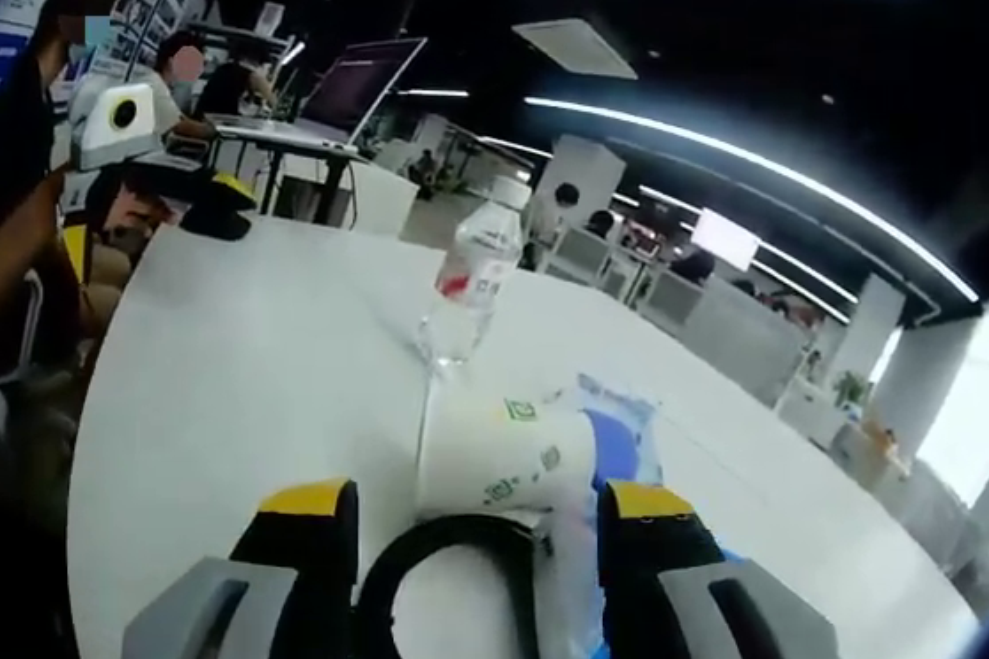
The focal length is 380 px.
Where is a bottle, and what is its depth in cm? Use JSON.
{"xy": [481, 259], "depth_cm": 30.4}
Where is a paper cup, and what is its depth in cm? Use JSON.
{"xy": [497, 454], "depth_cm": 16.6}
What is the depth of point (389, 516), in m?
0.179
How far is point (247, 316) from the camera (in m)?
0.285
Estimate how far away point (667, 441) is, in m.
0.380
